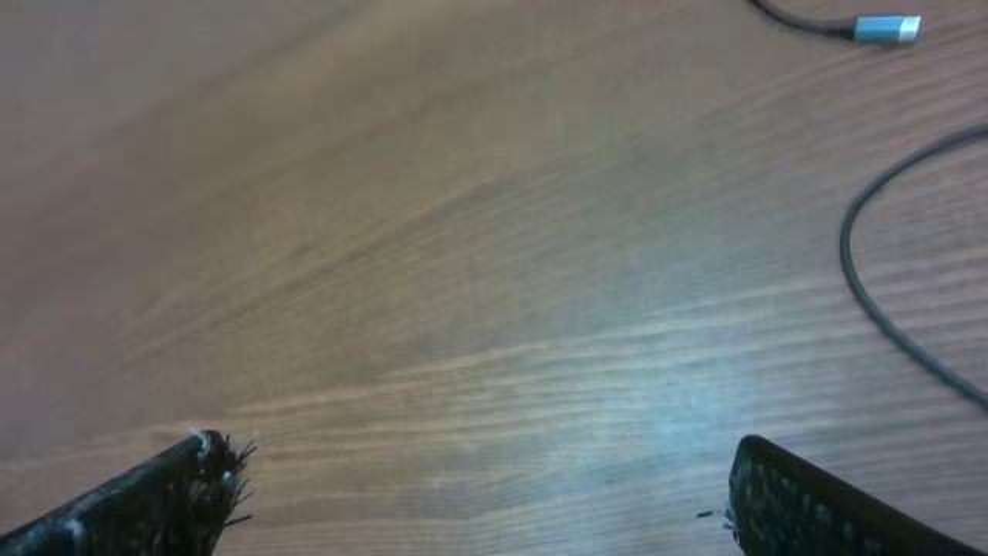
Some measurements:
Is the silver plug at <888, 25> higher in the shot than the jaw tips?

yes

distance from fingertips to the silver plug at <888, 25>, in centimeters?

32.9

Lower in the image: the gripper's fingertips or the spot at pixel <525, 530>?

the spot at pixel <525, 530>

